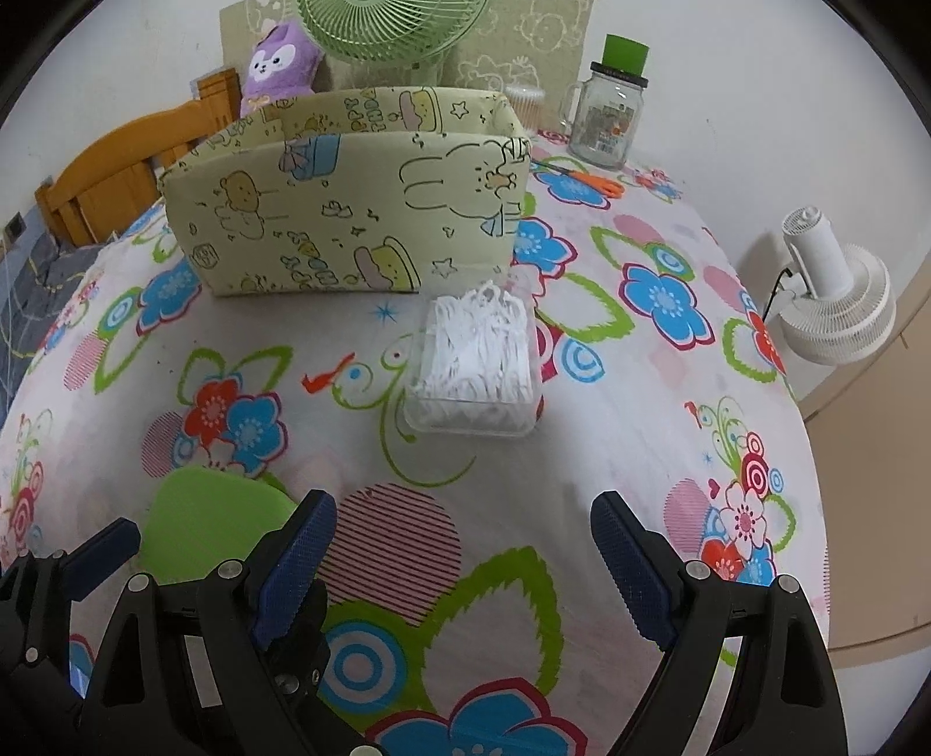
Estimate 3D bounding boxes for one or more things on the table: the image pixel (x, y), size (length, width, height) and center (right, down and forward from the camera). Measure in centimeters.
- clear plastic container: [424, 413]; [7.2, 5.9, 1.5]; [0.3, -0.6, 17.0] cm
- white cotton swab container: [429, 407]; [7.1, 6.1, 1.5]; [0.4, -0.5, 16.9] cm

